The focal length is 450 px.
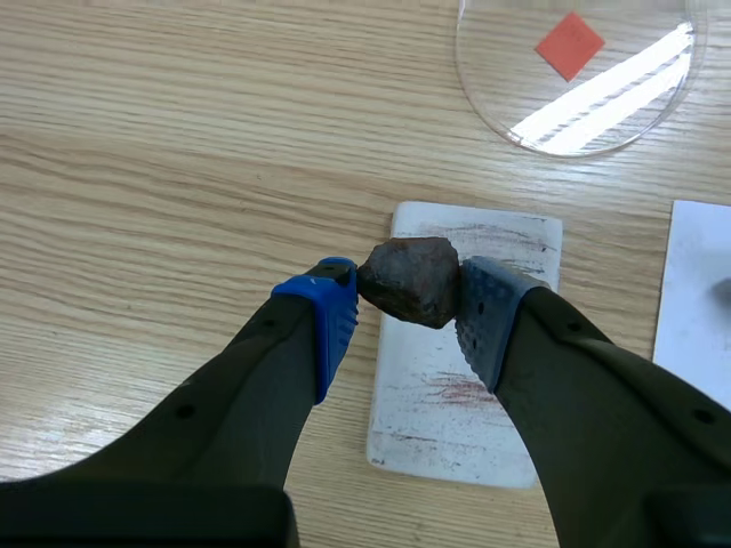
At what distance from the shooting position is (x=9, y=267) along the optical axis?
19.1 cm

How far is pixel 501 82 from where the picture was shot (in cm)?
17.7

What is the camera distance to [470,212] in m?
0.16

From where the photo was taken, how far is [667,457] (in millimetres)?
70

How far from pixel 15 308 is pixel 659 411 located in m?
0.23

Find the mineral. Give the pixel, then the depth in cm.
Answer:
[411, 280], 13.3 cm

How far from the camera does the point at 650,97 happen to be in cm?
17.2

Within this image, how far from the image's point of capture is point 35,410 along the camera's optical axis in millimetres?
188

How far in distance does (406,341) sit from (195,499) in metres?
0.12

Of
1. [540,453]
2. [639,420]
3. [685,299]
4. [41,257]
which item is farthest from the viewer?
[41,257]

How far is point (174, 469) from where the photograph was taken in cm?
6.4

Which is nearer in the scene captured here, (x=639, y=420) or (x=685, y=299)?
(x=639, y=420)

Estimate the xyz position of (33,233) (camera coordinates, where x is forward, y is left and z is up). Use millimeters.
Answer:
(190, 144, 21)

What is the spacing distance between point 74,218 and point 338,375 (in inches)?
5.13

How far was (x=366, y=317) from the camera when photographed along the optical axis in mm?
179

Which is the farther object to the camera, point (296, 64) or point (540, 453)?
point (296, 64)

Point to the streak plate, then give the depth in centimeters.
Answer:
[428, 428], 16.4 centimeters

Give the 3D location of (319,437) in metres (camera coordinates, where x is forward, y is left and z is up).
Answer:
(0.179, 0.020, -0.062)
